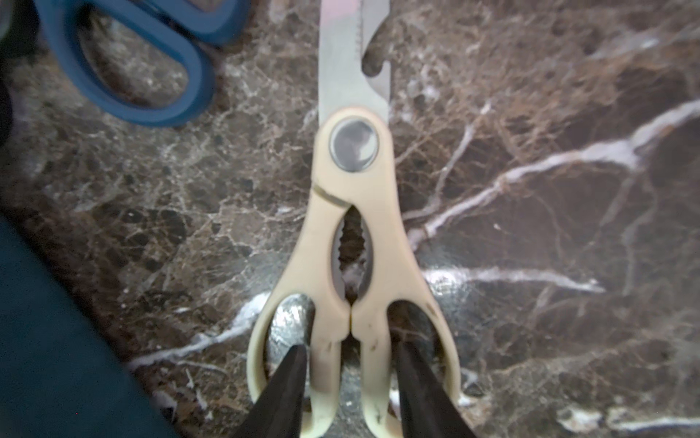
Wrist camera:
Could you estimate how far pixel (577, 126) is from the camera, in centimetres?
8.3

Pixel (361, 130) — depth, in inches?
3.1

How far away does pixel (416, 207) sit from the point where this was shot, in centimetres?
9.1

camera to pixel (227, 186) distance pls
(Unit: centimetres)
9.4

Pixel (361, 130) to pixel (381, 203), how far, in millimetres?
23

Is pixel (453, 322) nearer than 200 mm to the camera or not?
Yes.

